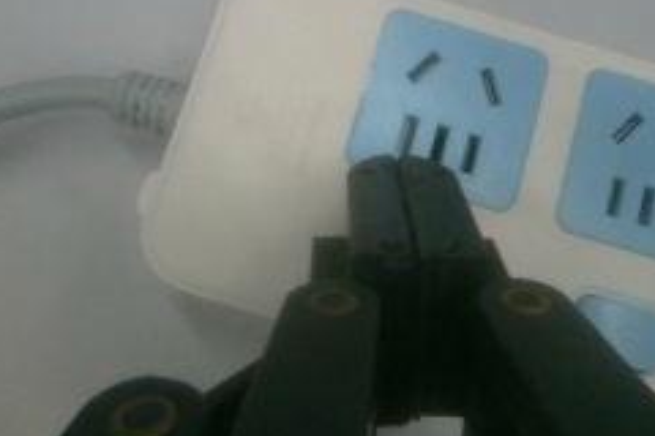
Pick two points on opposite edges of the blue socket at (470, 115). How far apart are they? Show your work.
True size ≈ 3.4 cm
Endpoints: (367, 84), (529, 133)
Size in pixels = √((529 - 367)² + (133 - 84)²) = 169 px
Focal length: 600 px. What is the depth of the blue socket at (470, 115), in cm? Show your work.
Distance from the camera = focal length · true size / size in pixels = 600 · 3.4 / 169 = 12.1 cm
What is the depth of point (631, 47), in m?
0.154
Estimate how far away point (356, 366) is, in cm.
6.0
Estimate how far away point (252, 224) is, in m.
0.114
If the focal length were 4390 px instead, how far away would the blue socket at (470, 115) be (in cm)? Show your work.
Distance from the camera = focal length · true size / size in pixels = 4390 · 3.4 / 169 = 88.3 cm
